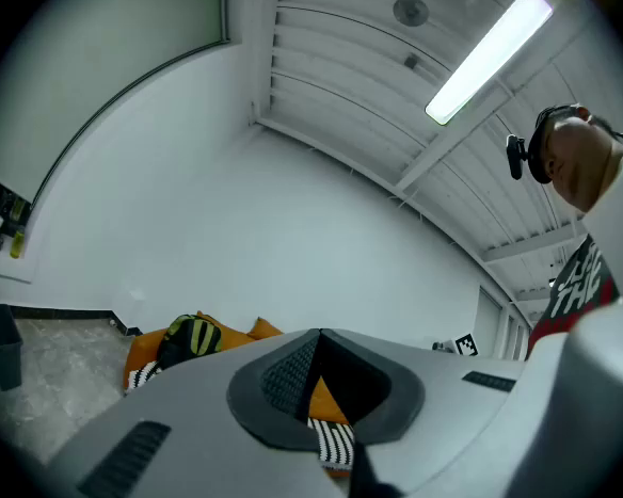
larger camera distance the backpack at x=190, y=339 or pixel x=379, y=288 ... pixel x=379, y=288
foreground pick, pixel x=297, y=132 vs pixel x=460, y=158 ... pixel x=460, y=158
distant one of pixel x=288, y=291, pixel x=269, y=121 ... pixel x=269, y=121
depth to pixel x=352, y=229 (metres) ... 1.68
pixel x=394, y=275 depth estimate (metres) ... 1.62
